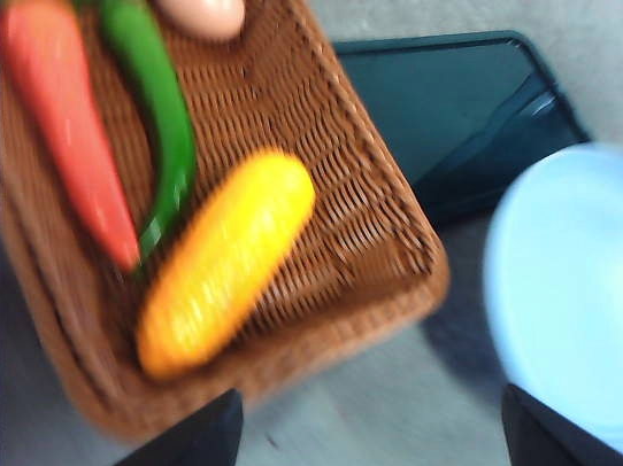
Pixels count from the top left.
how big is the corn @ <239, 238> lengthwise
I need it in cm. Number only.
13.6
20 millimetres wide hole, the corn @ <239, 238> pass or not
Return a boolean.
false
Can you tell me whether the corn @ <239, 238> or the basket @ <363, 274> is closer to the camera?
corn
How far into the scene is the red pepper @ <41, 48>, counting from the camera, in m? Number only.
0.258
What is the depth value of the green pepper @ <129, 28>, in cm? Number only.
29.5
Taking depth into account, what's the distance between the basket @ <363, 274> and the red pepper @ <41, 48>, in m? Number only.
0.204
